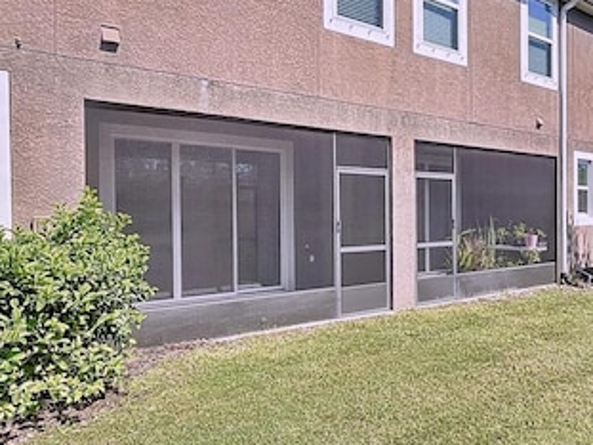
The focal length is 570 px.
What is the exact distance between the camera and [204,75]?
23.7 ft

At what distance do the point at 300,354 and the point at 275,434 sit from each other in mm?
2406

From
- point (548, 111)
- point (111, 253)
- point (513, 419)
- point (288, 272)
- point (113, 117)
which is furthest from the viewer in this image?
point (548, 111)

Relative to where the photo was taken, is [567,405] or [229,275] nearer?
[567,405]

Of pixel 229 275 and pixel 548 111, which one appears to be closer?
pixel 229 275

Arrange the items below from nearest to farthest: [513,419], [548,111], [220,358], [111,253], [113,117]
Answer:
[513,419]
[111,253]
[220,358]
[113,117]
[548,111]

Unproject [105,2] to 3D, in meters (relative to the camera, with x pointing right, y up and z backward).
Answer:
(-2.03, 2.40, -6.58)

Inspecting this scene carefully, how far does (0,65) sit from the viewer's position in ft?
19.8

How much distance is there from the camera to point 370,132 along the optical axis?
8.81 m

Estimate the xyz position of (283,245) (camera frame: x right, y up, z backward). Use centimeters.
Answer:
(-17, -38, -980)

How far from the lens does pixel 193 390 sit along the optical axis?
5.64 meters

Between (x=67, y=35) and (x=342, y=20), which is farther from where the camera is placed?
(x=342, y=20)

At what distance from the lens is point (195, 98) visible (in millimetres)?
7161

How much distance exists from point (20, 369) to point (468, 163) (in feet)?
29.7

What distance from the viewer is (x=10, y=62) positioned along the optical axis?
20.0 ft

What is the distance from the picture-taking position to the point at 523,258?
11772 millimetres

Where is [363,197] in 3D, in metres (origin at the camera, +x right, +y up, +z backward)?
(1.10, 0.40, -9.02)

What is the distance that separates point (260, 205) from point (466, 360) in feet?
15.0

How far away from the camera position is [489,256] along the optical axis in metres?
11.4

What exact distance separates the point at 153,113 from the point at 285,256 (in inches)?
141

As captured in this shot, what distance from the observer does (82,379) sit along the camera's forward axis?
5.21 meters

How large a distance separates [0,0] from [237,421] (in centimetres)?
464

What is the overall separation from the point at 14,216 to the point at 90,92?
153cm
